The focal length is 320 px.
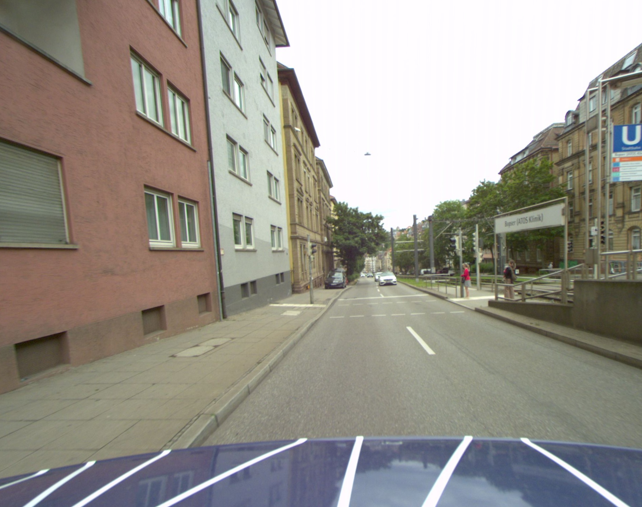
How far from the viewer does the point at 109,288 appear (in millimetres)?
6135

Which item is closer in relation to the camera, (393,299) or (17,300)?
(17,300)

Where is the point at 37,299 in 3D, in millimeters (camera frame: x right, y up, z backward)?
(-3805, -654, -4882)

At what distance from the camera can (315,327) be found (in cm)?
1003

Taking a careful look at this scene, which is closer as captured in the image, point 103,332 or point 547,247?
point 103,332

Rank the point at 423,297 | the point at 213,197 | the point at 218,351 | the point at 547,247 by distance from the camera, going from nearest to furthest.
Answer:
the point at 218,351 → the point at 213,197 → the point at 423,297 → the point at 547,247

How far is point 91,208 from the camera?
235 inches

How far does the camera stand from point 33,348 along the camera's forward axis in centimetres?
476

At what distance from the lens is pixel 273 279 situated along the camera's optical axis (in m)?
16.6

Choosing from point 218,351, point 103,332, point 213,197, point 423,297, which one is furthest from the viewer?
point 423,297

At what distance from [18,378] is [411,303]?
13.8 m

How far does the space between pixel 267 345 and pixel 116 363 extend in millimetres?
2682

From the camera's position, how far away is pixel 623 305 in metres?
4.81

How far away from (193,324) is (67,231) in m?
3.97

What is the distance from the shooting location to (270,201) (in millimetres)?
17018

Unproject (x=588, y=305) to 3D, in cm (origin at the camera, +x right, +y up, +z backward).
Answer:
(529, -101, -567)

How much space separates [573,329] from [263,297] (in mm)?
11686

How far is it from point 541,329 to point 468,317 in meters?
3.35

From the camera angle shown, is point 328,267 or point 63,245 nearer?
point 63,245

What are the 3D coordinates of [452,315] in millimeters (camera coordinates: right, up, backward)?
(4783, -2226, -10969)

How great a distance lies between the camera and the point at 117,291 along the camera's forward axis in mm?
6317

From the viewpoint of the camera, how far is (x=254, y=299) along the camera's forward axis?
44.4 feet

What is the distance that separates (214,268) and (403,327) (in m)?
5.83
